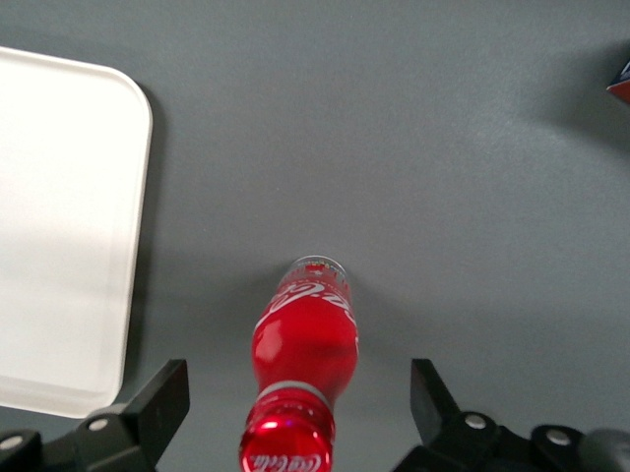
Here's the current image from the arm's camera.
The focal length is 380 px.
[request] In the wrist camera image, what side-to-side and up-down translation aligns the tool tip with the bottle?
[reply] Shift 0.004 m to the right and 0.005 m up.
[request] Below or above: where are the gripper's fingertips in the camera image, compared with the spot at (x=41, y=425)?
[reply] The gripper's fingertips appear above the spot at (x=41, y=425) in the camera image.
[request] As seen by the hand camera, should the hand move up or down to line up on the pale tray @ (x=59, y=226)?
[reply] Up, in the camera frame.
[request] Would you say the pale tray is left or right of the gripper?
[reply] Looks like left.
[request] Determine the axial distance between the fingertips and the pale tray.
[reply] 0.137 m from the fingertips.
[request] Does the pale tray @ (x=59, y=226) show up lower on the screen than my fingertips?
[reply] No.
